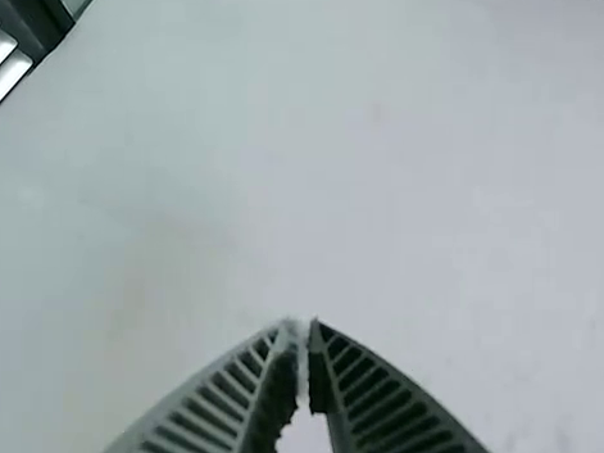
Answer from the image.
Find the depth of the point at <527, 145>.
37.1 cm

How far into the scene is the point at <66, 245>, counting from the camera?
38.1 cm

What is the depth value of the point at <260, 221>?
37.2 cm

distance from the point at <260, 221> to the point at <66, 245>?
12.7 cm

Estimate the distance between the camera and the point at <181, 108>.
41.5 cm

